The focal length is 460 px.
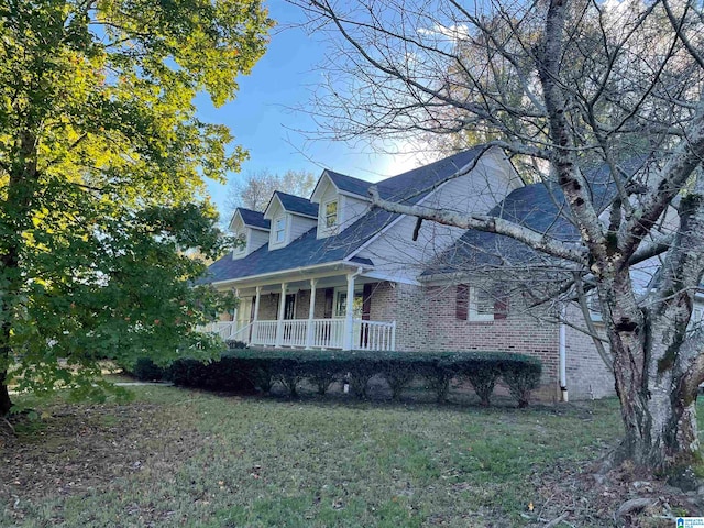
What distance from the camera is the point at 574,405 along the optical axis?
389 inches

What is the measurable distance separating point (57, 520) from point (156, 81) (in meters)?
7.04

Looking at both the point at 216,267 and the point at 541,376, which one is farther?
the point at 216,267

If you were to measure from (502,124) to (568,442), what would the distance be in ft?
14.6

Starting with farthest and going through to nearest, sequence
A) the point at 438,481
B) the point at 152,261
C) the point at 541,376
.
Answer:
1. the point at 541,376
2. the point at 152,261
3. the point at 438,481

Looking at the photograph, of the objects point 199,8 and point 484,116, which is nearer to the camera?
point 484,116

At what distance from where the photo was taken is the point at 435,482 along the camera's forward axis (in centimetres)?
486

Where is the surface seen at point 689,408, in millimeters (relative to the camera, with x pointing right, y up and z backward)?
(2961, -1270, -4059)

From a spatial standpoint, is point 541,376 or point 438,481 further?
point 541,376

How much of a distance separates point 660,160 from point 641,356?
79.2 inches

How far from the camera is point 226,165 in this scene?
29.5 ft

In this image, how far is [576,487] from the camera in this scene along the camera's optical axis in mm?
4312

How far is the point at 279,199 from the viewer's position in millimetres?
18250

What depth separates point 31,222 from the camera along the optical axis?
607 cm

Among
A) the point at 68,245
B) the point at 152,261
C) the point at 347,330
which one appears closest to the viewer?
the point at 68,245

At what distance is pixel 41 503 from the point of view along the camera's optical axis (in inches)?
181

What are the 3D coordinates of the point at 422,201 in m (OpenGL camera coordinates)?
(1.85, 1.62, -12.07)

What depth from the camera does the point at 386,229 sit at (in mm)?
12617

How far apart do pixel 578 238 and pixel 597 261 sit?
2646 millimetres

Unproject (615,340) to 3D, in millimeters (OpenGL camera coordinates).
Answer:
(2414, -700, -4234)

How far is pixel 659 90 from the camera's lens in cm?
451

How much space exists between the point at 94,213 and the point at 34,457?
334cm

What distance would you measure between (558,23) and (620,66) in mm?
1259
